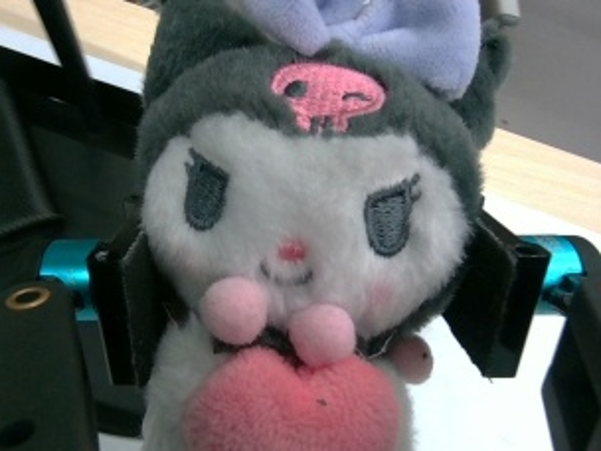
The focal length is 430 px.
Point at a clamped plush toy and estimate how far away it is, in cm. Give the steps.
Location: (309, 147)
Edge pixels: (148, 236), (468, 238)
Span in the image = √((468 − 148)² + (238 − 236)²) = 320 px
Real span ≈ 6.1 cm
Depth = focal length × real span / span in the image = 430 × 6.1 / 320 = 8.2 cm
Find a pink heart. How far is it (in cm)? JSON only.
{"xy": [283, 420], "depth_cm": 6.4}
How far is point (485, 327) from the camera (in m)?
0.090
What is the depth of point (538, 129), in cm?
121.0
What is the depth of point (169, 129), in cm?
8.2
